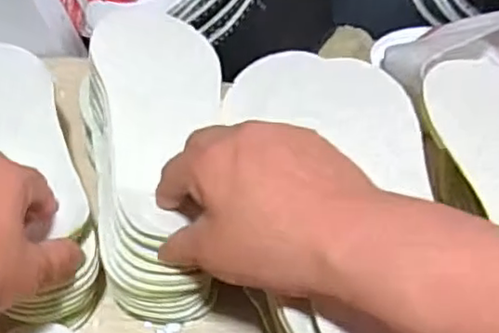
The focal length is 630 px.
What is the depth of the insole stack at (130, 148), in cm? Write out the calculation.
Opposite edges: (157, 12), (144, 319)
Actual span ~ 20.4 cm
Span in pixels = sqrt((157 - 144)**2 + (319 - 12)**2) = 307 px
Distance = focal length * actual span / span in pixels = 630 * 20.4 / 307 = 41.9 cm
